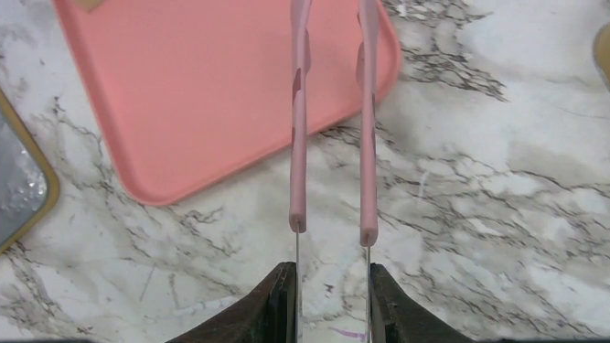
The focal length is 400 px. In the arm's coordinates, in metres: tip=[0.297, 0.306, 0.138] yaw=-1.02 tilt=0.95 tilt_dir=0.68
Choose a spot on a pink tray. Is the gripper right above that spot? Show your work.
Pink tray: at (185, 61)
Spot straight below the gripper: (372, 261)
Error right in the image ≈ -0.137 m
Error up in the image ≈ 0.148 m
Image right, in the arm's axes = (cos(yaw), sin(yaw)) = (cos(-1.02), sin(-1.02)) = (0.523, -0.852)
Image up, in the arm's axes = (-sin(yaw), cos(yaw)) = (0.852, 0.523)
Move = error right × image right + error up × image up = -0.137 × (0.523, -0.852) + 0.148 × (0.852, 0.523) = (0.054, 0.194) m
New position = tip + move = (0.297, 0.306) + (0.054, 0.194) = (0.351, 0.500) m
Distance to move = √(0.054² + 0.194²) = 0.201 m
Lined up (within 0.02 m)? 0.201 ≥ 0.02, so no
